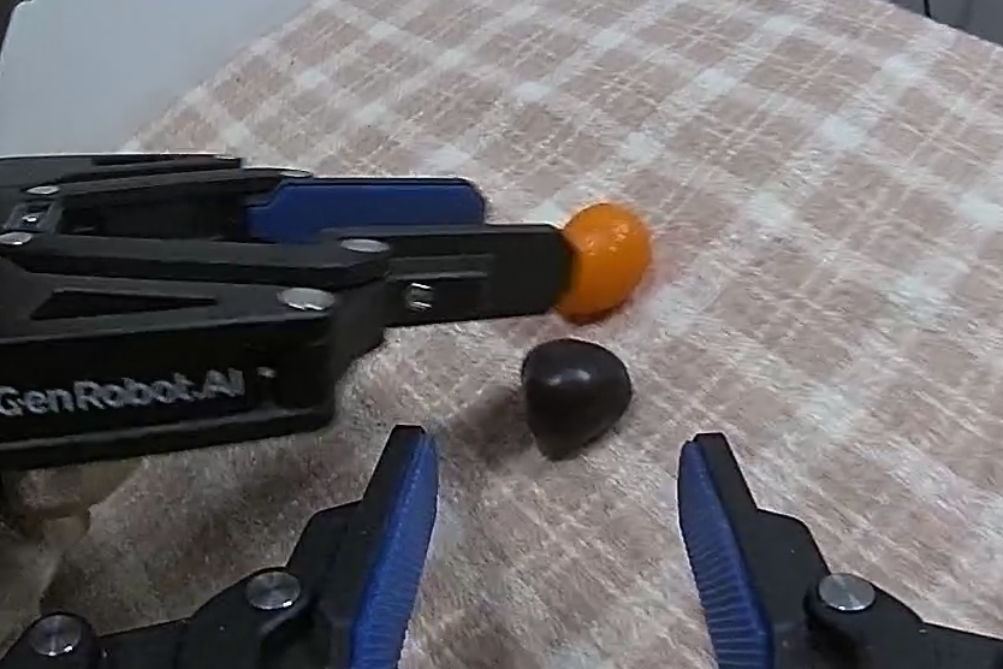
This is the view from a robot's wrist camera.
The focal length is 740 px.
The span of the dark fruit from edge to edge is 2.4 cm.
